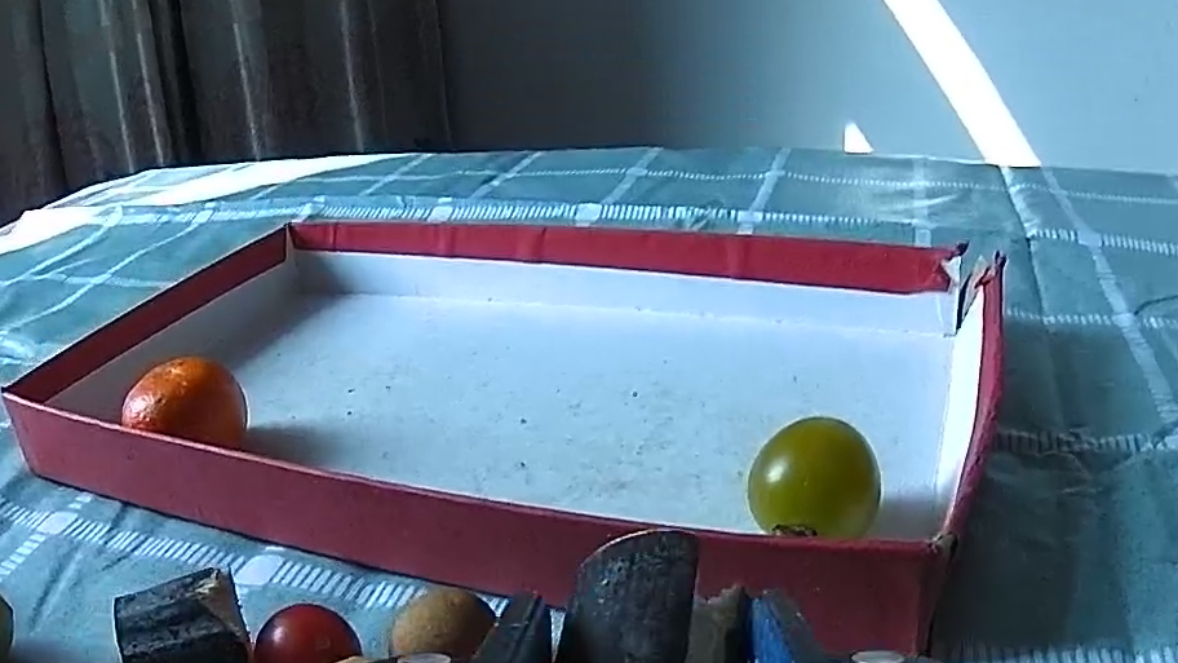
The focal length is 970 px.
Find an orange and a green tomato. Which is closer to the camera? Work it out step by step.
Orange: at (186, 399), depth ~ 28.8 cm
Green tomato: at (813, 477), depth ~ 23.9 cm
Compare the depths: 23.9 < 28.8
Answer: green tomato
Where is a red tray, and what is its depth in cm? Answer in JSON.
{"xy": [452, 512], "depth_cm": 22.8}
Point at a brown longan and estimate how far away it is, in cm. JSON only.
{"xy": [438, 623], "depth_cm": 20.4}
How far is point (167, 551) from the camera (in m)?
0.267
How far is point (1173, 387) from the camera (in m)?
0.321
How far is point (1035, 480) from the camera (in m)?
0.276
